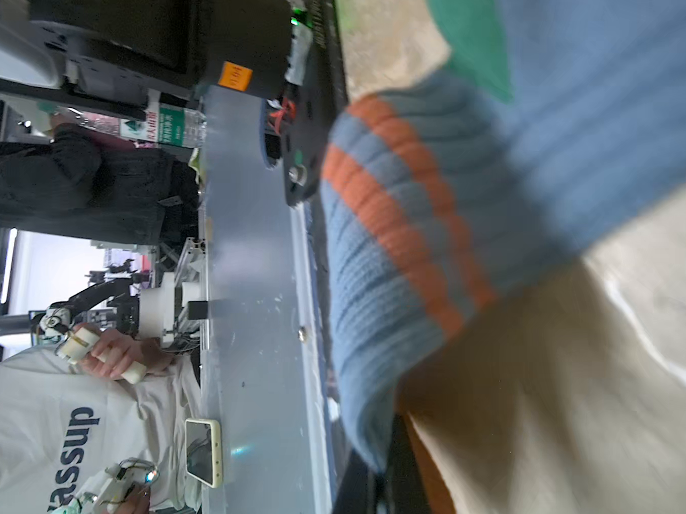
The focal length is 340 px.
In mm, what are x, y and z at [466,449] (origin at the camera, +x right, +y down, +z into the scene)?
(45, 64, 121)

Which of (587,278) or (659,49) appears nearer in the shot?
(659,49)

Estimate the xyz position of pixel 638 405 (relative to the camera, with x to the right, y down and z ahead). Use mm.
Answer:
(69, 32, 75)

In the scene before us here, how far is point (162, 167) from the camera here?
1412mm

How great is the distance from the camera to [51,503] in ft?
2.520

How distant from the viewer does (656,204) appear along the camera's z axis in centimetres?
6.9

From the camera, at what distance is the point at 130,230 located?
1383mm

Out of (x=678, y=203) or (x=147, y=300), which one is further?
(x=147, y=300)

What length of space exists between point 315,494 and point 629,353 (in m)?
0.207

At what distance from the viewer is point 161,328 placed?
2.714 ft

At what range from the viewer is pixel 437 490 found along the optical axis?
0.094 meters

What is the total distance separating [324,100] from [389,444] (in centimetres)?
18.2

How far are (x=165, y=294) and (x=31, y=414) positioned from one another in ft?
1.166

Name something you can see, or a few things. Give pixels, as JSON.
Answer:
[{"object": "striped leg", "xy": [416, 235]}]

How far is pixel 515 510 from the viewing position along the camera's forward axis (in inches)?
4.10

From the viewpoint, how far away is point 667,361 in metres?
0.070

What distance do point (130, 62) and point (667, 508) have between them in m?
0.250

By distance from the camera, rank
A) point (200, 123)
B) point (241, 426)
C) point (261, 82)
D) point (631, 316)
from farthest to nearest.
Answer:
point (200, 123) → point (241, 426) → point (261, 82) → point (631, 316)
